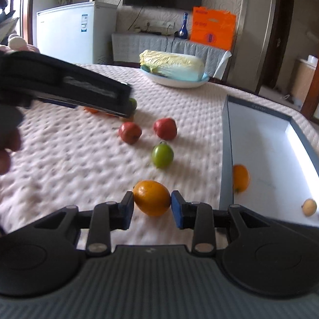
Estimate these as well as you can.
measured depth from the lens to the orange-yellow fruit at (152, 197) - 13.0 centimetres.
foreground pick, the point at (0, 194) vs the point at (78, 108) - The point at (0, 194).
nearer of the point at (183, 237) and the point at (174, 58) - The point at (183, 237).
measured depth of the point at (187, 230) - 16.7 centimetres.
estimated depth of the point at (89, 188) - 19.0 centimetres.
